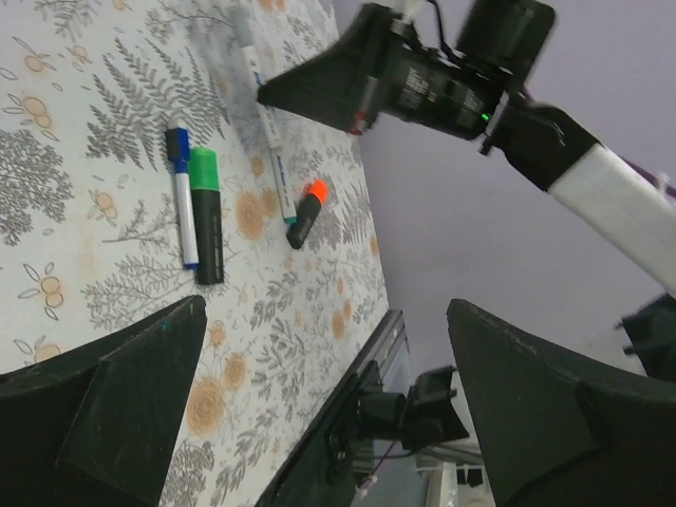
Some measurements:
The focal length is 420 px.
Q: Work out how far left or right the teal cap @ 203,164 is from the claw. Report lengths in cm. No need to be exact.
A: 10cm to the left, approximately.
Q: Would the gripper have to move left or right to meet the white pen barrel @ 186,217?
A: The white pen barrel @ 186,217? left.
Q: Tell me the along-axis distance from the gripper's tips to the white pen barrel @ 186,217. Report lengths in cm. No need to be exact.
A: Still 14cm.
Q: how much further does the gripper need to advance to be level with the teal cap @ 203,164
Report lengths in cm. No need to be exact.
A: Roughly 17cm.
Q: Give me the depth of the red cap @ 320,189. Report lengths in cm. No need to be exact.
A: Around 51cm.
